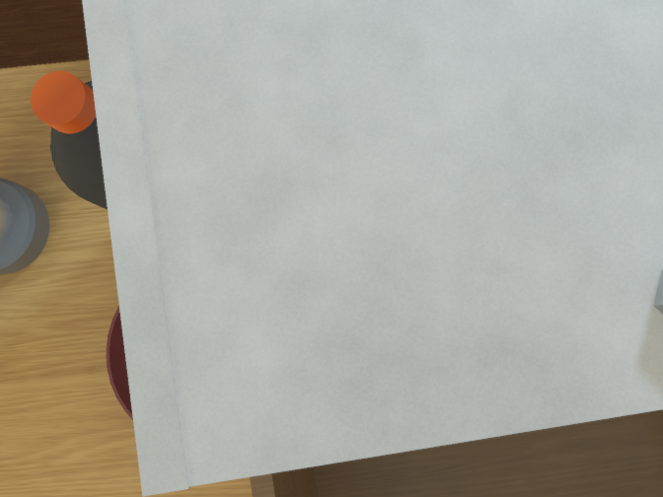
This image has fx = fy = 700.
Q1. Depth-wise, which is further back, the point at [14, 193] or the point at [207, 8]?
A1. point at [14, 193]

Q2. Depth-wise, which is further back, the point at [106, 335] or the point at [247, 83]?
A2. point at [106, 335]

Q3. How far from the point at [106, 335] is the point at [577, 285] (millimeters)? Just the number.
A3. 559

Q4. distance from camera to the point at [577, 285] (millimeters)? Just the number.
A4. 207

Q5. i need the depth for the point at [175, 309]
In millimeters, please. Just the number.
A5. 218

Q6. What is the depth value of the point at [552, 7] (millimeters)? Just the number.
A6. 218

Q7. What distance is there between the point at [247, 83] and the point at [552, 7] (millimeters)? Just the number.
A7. 100

